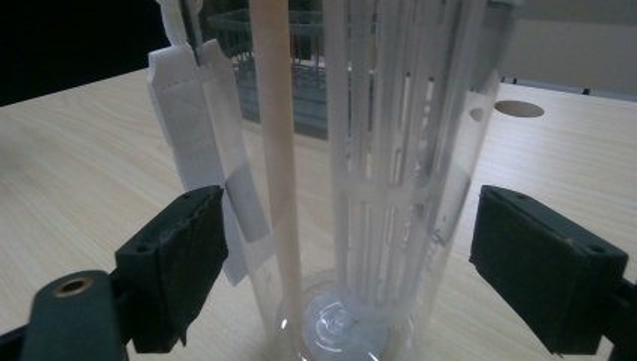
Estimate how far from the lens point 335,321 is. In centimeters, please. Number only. 15.8
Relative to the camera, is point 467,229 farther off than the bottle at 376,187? Yes.
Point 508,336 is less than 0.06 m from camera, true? No.
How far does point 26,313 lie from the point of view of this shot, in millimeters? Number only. 170
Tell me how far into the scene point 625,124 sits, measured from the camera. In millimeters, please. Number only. 318
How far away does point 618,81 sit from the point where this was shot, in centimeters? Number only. 125.6
